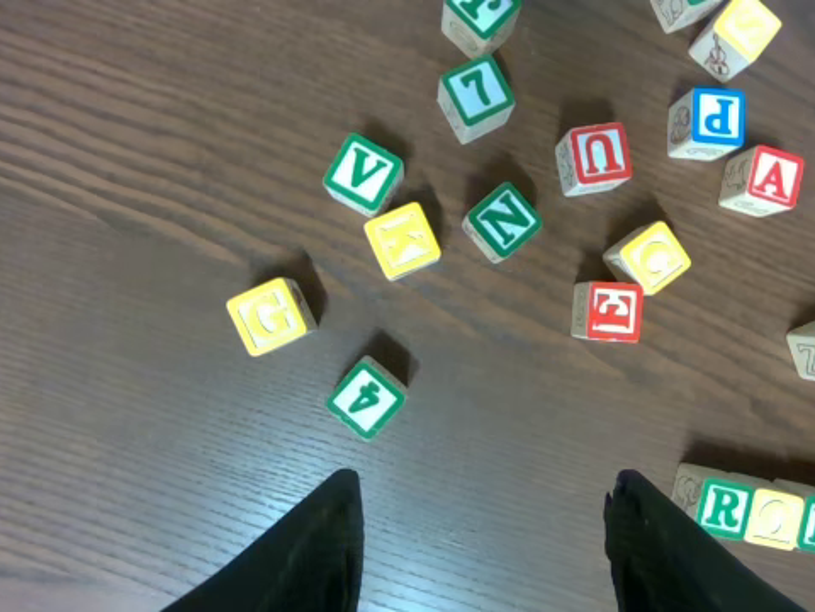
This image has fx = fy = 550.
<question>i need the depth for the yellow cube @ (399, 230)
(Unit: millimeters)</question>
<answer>275</answer>
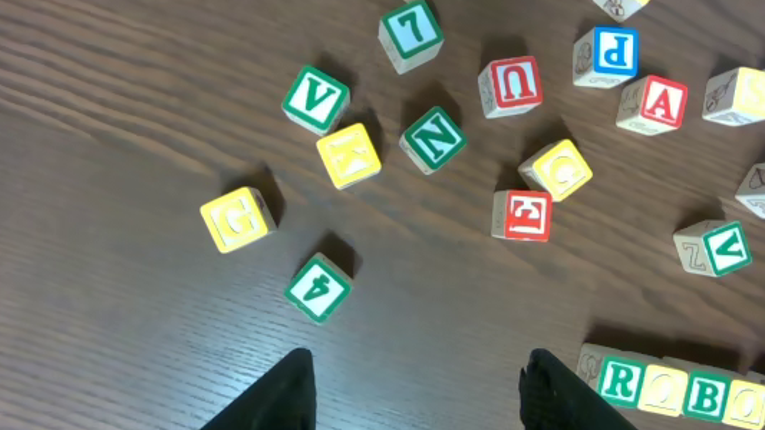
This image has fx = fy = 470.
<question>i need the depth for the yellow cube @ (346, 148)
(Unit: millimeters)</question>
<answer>275</answer>
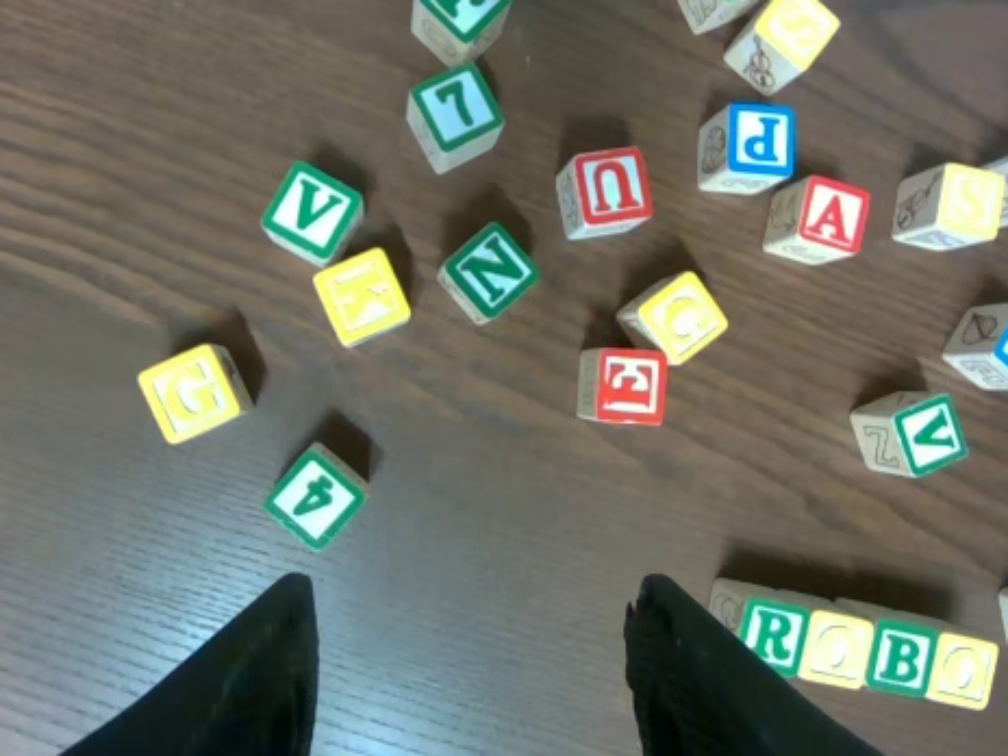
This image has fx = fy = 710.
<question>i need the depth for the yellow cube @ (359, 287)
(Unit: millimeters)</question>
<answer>277</answer>
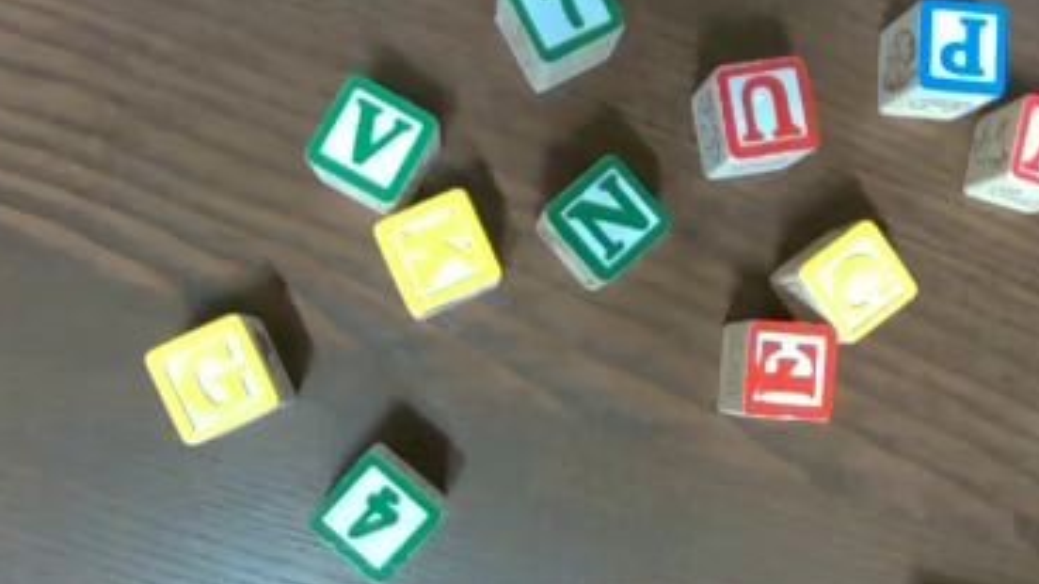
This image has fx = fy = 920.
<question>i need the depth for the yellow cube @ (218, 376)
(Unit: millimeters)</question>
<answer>267</answer>
